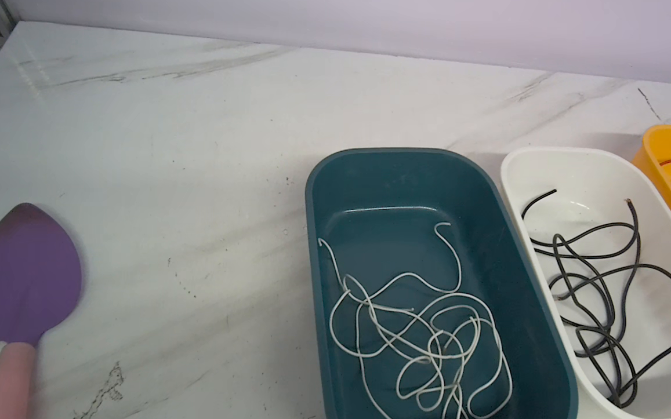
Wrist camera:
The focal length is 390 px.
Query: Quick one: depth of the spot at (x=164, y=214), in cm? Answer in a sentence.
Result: The estimated depth of the spot at (x=164, y=214) from the camera is 36.9 cm.
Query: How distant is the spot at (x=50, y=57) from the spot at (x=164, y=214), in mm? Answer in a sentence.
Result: A string stretched from the spot at (x=164, y=214) to the spot at (x=50, y=57) would measure 251 mm.
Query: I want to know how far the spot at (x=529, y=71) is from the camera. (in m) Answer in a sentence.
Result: The z-distance from the camera to the spot at (x=529, y=71) is 0.569 m.
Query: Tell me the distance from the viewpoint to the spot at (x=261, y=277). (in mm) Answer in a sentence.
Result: From where the picture was taken, the spot at (x=261, y=277) is about 335 mm away.
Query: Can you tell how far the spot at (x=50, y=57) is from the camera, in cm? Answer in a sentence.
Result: From the viewpoint of this photo, the spot at (x=50, y=57) is 48.9 cm away.
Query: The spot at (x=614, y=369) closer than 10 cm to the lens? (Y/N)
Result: N.
